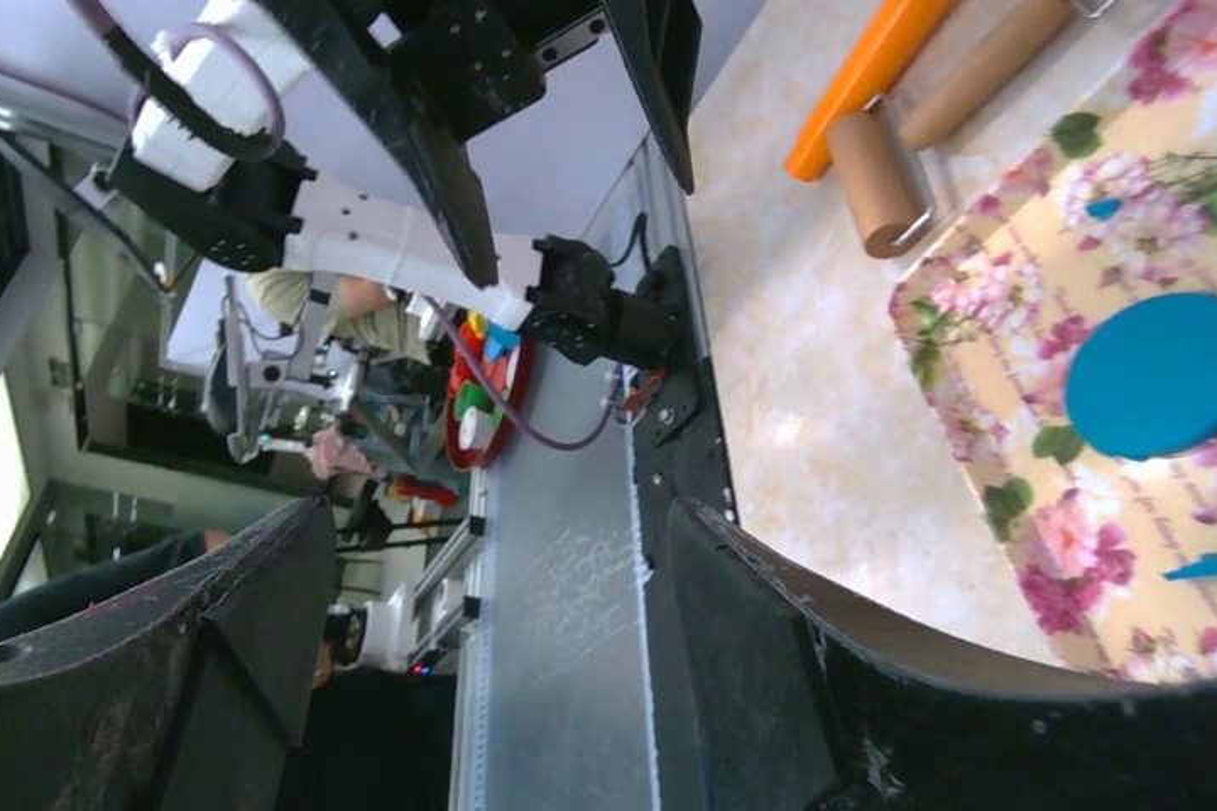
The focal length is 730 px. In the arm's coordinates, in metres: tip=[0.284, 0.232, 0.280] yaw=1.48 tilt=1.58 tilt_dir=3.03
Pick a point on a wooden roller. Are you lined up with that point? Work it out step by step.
Wooden roller: pixel (996, 58)
Spot straight below the gripper: right of the image
Error right in the image ≈ 0.075 m (measured in the arm's xy plane; from this camera angle, the point appears left of the landing spot)
Error up in the image ≈ 0.302 m
Image right, in the arm's axes = (cos(yaw), sin(yaw)) = (cos(1.48), sin(1.48)) = (0.091, 0.996)
Image up, in the arm's axes = (-sin(yaw), cos(yaw)) = (-0.996, 0.091)
Move = error right · image right + error up · image up = 0.075 · (0.091, 0.996) + 0.302 · (-0.996, 0.091) = (-0.294, 0.102) m
Target = tip + move = (0.284, 0.232) + (-0.294, 0.102) = (-0.010, 0.334) m
Distance to move = √((-0.294)² + 0.102²) = 0.311 m
Lined up (within 0.02 m)? 0.311 ≥ 0.02, so no
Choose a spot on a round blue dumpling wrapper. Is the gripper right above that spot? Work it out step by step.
Round blue dumpling wrapper: pixel (1150, 372)
Spot straight below the gripper: right of the image
Error right in the image ≈ 0.037 m (measured in the arm's xy plane; from this camera angle, the point appears left of the landing spot)
Error up in the image ≈ 0.112 m
Image right, in the arm's axes = (cos(yaw), sin(yaw)) = (cos(1.48), sin(1.48)) = (0.091, 0.996)
Image up, in the arm's axes = (-sin(yaw), cos(yaw)) = (-0.996, 0.091)
Move = error right · image right + error up · image up = 0.037 · (0.091, 0.996) + 0.112 · (-0.996, 0.091) = (-0.108, 0.047) m
Target = tip + move = (0.284, 0.232) + (-0.108, 0.047) = (0.176, 0.279) m
Distance to move = √((-0.108)² + 0.047²) = 0.118 m
Lined up (within 0.02 m)? 0.118 ≥ 0.02, so no
